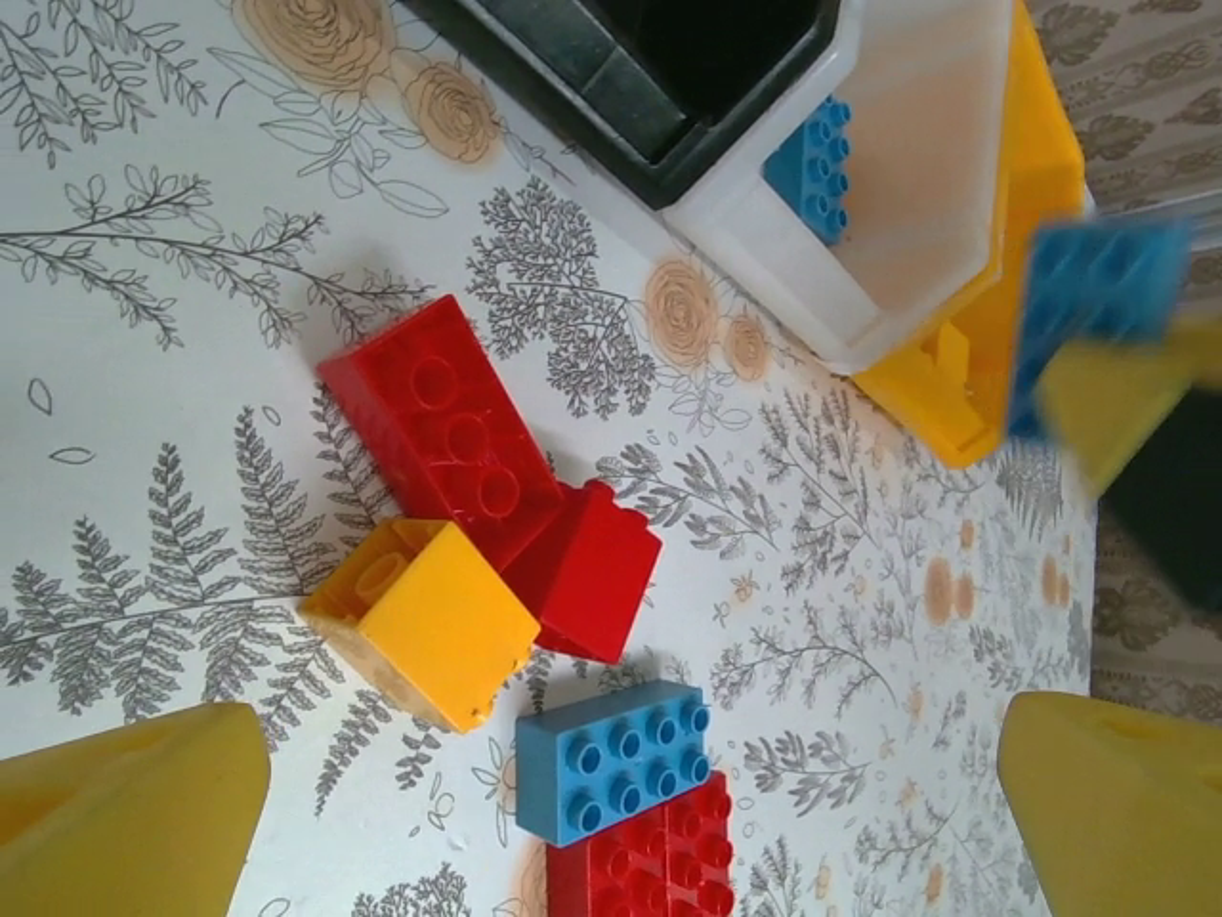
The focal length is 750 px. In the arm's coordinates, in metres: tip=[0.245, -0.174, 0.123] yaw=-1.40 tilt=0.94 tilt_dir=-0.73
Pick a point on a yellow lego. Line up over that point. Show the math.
Yellow lego: at (430, 625)
Where the gripper would land: (280, 639)
Offset right in the picture ≈ 0.019 m
Offset up in the picture ≈ 0.004 m
Picture right, in the arm's axes = (cos(yaw), sin(yaw)) = (cos(-1.40), sin(-1.40)) = (0.170, -0.985)
Picture up, in the arm's axes = (-sin(yaw), cos(yaw)) = (0.985, 0.170)
Move = offset right × picture right + offset up × picture up = 0.019 × (0.170, -0.985) + 0.004 × (0.985, 0.170) = (0.007, -0.018) m
New position = tip + move = (0.245, -0.174) + (0.007, -0.018) = (0.252, -0.192) m
Distance to move = √(0.007² + (-0.018)²) = 0.019 m
Lined up before the move (within 0.02 m)? 0.019 < 0.02, so yes
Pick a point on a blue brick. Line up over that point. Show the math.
Blue brick: at (600, 759)
Where the gripper would land: (280, 639)
Offset right in the picture ≈ 0.079 m
Offset up in the picture ≈ -0.041 m
Picture right, in the arm's axes = (cos(yaw), sin(yaw)) = (cos(-1.40), sin(-1.40)) = (0.170, -0.985)
Picture up, in the arm's axes = (-sin(yaw), cos(yaw)) = (0.985, 0.170)
Move = offset right × picture right + offset up × picture up = 0.079 × (0.170, -0.985) + (-0.041) × (0.985, 0.170) = (-0.027, -0.085) m
New position = tip + move = (0.245, -0.174) + (-0.027, -0.085) = (0.218, -0.259) m
Distance to move = √((-0.027)² + (-0.085)²) = 0.089 m
Lined up before the move (within 0.02 m)? 0.089 ≥ 0.02, so no
